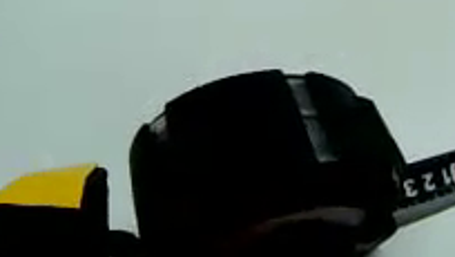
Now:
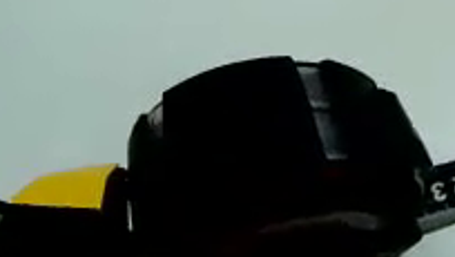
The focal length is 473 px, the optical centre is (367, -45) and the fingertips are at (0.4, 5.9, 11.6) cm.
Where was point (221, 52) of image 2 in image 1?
[209, 58]
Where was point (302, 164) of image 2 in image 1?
[294, 167]
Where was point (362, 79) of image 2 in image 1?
[344, 88]
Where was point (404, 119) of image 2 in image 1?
[381, 123]
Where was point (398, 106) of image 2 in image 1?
[375, 111]
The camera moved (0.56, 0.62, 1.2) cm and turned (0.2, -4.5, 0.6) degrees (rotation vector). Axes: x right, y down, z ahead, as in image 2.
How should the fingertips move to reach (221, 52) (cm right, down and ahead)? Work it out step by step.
In image 1: (209, 58)
Lens distortion: too large to triangulate
Estimated depth ≈ 22.3 cm
Right of the camera ≈ -7.2 cm
Down from the camera ≈ 4.8 cm
Offset = (right, down, depth) − fingertips = (-7.2, 4.8, 22.3) − (0.4, 5.9, 11.6) = (-7.6, -1.1, 10.7) cm
Between the fingers? no
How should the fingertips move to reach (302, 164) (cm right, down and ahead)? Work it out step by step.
In image 1: (294, 167)
Lens distortion: noticeable, but triangulation still works here
With the camera's turn undone = (294, 167) rotated by (-0.2, 4.5, -0.6) degrees = (334, 168)
Disparity in x = 334 − 302 = 32 px
Pixels from centre = 334 − 367 = -33 px
Depth = (focal length × move right − pixels from centre × move ahead) ÷ disparity = (473 × 0.56 − (-33) × 1.2) ÷ 32 = (264.88 − (-39.6)) ÷ 32 = 304.48 ÷ 32 = 9.5 cm
Right of the camera ≈ -1.4 cm
Down from the camera ≈ 4.6 cm
Offset = (right, down, depth) − fingertips = (-1.4, 4.6, 9.5) − (0.4, 5.9, 11.6) = (-1.8, -1.3, -2.1) cm
Between the fingers? maybe
